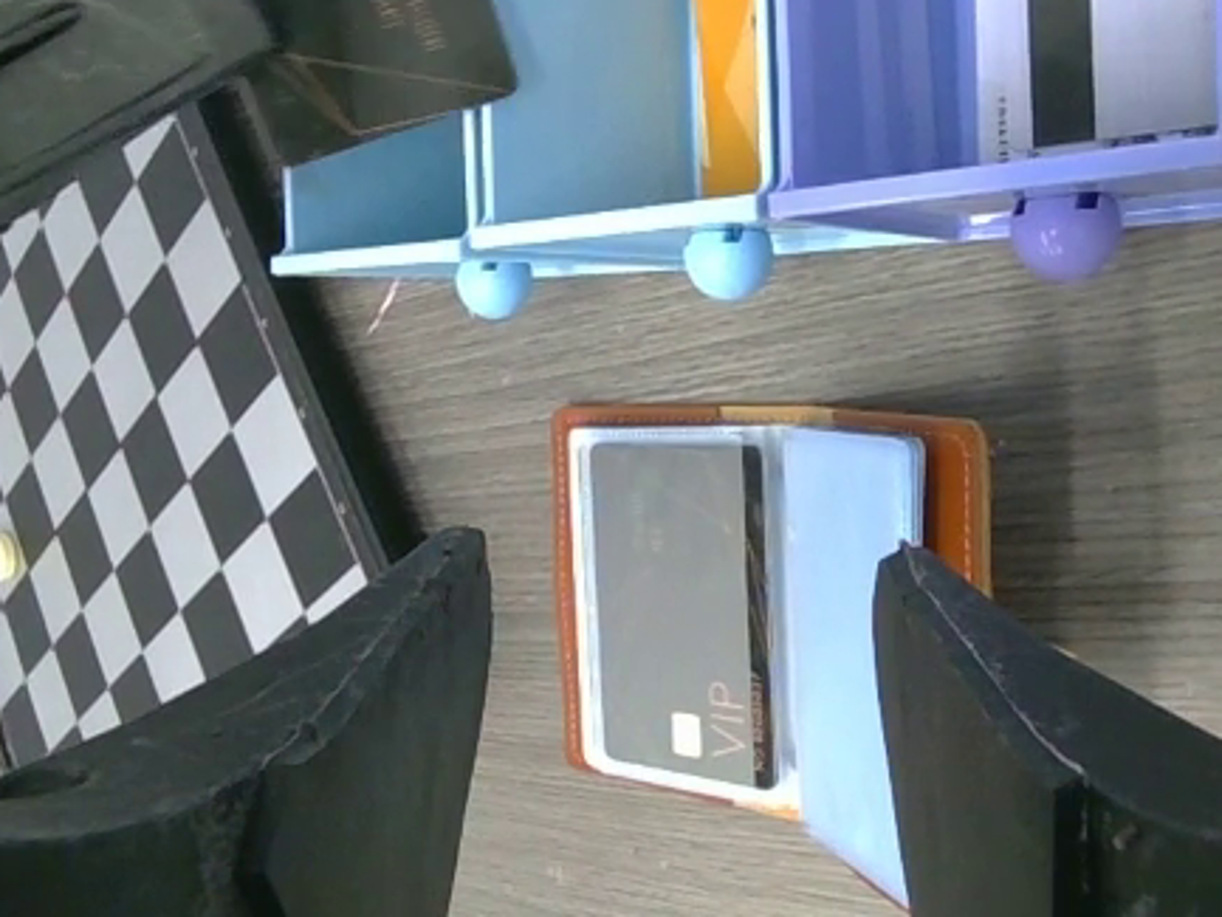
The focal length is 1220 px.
Prompt: Between the brown card holder at x=949, y=438 and the chessboard at x=119, y=433, what's the distance?
Response: 14 inches

Prompt: How long is the dark card at x=675, y=593 at its longest point?
Response: 3 inches

Prompt: Out of the chessboard at x=119, y=433 and the dark card at x=675, y=593, which is closer in?
Response: the dark card

